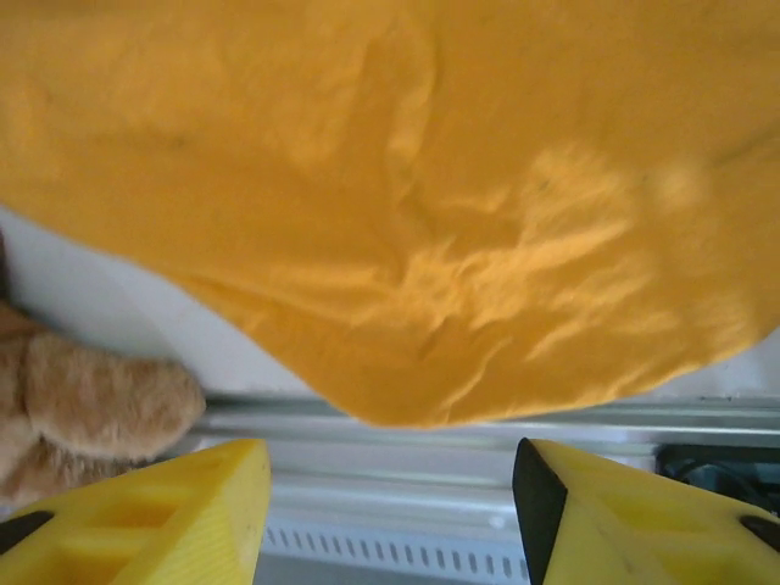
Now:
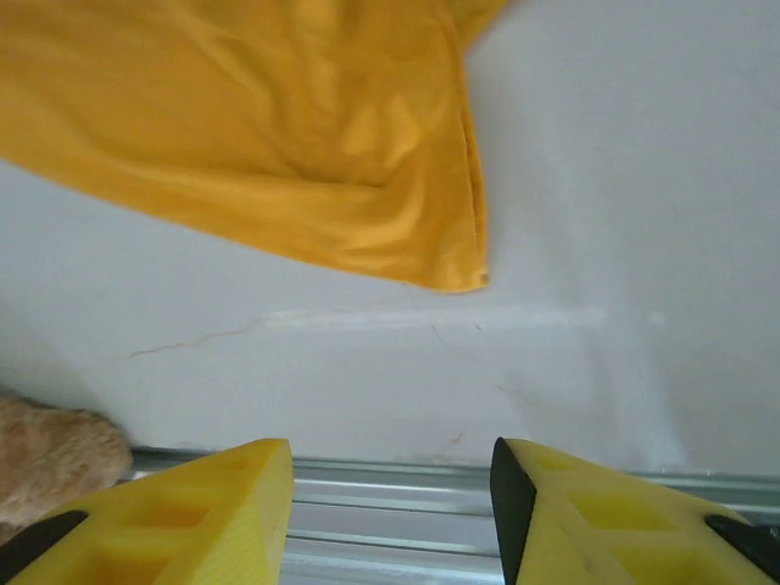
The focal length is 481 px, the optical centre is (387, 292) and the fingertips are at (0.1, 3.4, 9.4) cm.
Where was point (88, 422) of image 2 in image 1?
[164, 367]
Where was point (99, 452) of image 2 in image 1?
[176, 394]
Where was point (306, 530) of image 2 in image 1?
[355, 469]
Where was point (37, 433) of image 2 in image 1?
[121, 375]
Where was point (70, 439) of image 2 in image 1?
[150, 381]
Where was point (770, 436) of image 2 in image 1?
out of view
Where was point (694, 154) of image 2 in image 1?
out of view
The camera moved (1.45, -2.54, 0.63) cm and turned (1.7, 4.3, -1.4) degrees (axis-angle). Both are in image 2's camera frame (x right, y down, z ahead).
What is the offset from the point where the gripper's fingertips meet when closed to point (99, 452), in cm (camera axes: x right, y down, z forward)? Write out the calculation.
Match in image 1: (176, 394)
Lens distortion: small
Without the rotation = (176, 394) rotated by (-1.7, -4.3, 1.4) degrees = (127, 407)
Disparity in y = 407 - 452 = -45 px
Pixels from centre = 407 - 292 = 115 px
Depth = (focal length × move down - pixels from centre × move ahead) / disparity = (481 × (-2.54) - 115 × 0.63) / (-45) = (-1221.74 - 72.45) / (-45) = -1294.19 / (-45) = 28.8 cm
Right of the camera ≈ -17.5 cm
Down from the camera ≈ 9.7 cm
Offset = (right, down, depth) - fingertips = (-17.5, 9.7, 28.8) - (0.1, 3.4, 9.4) = (-17.6, 6.3, 19.4) cm
Between the fingers? no
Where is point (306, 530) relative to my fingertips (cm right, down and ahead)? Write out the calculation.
Match in image 1: (355, 469)
Lens distortion: small
Without the rotation = (355, 469) rotated by (-1.7, -4.3, 1.4) degrees = (313, 486)
Disparity in y = 486 - 530 = -44 px
Pixels from centre = 486 - 292 = 194 px
Depth = (focal length × move down - pixels from centre × move ahead) / disparity = (481 × (-2.54) - 194 × 0.63) / (-44) = (-1221.74 - 122.22) / (-44) = -1343.96 / (-44) = 30.5 cm
Right of the camera ≈ -5.2 cm
Down from the camera ≈ 15.3 cm
Offset = (right, down, depth) - fingertips = (-5.2, 15.3, 30.5) - (0.1, 3.4, 9.4) = (-5.3, 11.9, 21.1) cm
Between the fingers? no
